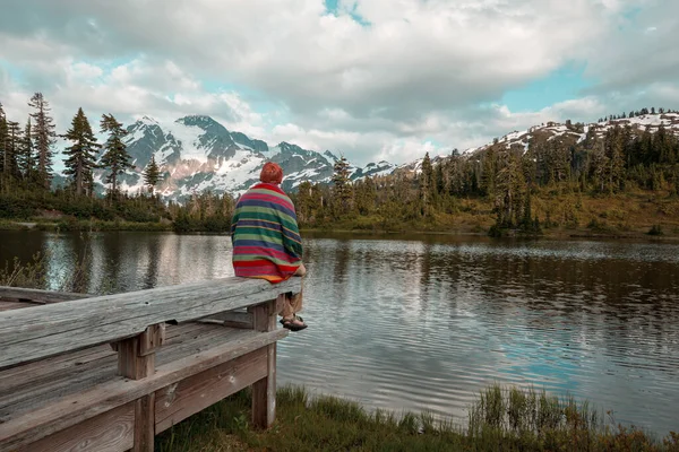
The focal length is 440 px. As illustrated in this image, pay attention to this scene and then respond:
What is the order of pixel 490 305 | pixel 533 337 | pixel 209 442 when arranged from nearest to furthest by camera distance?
pixel 209 442 → pixel 533 337 → pixel 490 305

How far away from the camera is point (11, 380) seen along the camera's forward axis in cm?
421

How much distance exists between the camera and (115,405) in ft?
12.1

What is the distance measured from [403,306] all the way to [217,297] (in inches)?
668

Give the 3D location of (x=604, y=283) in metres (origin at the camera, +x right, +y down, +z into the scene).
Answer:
(17.64, 3.80, 29.52)

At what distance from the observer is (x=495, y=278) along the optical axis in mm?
31125

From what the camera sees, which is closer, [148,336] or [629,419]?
[148,336]

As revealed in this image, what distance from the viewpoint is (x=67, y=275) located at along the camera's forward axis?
24.5m

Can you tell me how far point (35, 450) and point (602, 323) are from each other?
65.5 ft

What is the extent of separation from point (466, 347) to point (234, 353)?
36.2ft

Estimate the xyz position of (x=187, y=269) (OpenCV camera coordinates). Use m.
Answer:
(-11.48, 3.29, 33.50)

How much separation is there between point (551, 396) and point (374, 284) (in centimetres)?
1760

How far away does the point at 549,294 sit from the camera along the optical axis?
25.2 m

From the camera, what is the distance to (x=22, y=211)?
72875 millimetres

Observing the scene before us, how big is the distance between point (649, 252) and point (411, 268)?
119 feet

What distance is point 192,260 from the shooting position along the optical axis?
40156 mm

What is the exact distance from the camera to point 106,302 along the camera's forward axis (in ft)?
11.4

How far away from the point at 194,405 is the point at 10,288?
4.51 metres

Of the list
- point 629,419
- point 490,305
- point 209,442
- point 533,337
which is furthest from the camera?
point 490,305

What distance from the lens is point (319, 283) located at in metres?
27.5

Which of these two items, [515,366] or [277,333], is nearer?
[277,333]

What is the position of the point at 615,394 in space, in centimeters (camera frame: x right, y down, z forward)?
(658, 404, 1061)
